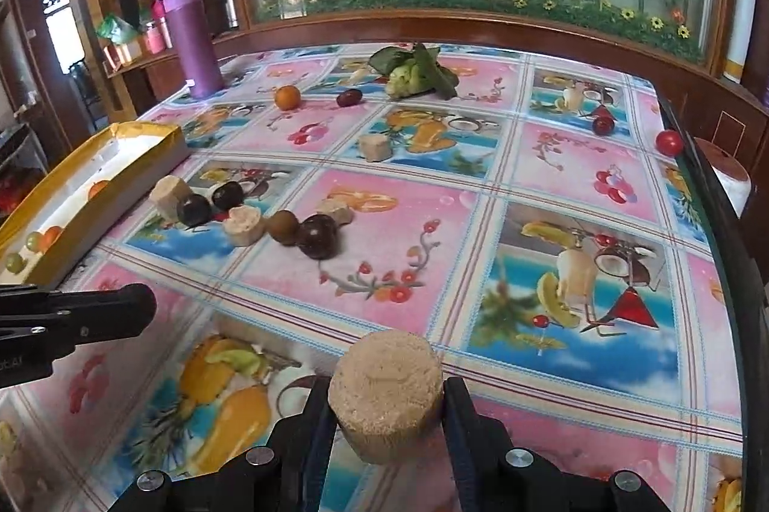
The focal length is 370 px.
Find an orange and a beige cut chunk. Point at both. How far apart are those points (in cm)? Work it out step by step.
Orange: pixel (288, 96), depth ~ 38.3 cm
Beige cut chunk: pixel (386, 384), depth ~ 9.9 cm
Gap across the image ~ 27.7 cm
Depth gap = 38.3 - 9.9 = 28.4 cm
Distance = sqrt(gap across the image**2 + depth gap**2) = sqrt(27.7**2 + 28.4**2) = 39.7 cm
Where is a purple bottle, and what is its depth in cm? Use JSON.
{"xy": [205, 82], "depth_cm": 49.1}
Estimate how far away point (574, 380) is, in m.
0.159
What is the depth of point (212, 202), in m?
0.282
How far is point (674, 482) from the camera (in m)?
0.115
